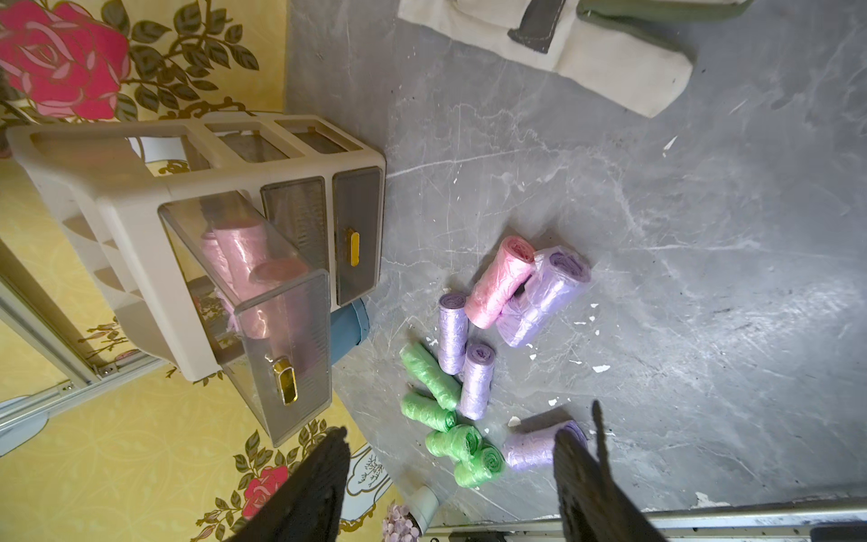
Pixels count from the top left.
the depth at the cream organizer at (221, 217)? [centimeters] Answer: 26.1 centimeters
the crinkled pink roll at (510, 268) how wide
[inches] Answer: 1.3 inches
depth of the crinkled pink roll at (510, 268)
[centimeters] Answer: 27.7 centimeters
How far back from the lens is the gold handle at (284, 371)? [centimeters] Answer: 24.4 centimeters
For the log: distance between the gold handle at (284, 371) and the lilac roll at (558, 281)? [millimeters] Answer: 230 millimeters
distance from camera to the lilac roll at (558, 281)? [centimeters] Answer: 24.7 centimeters
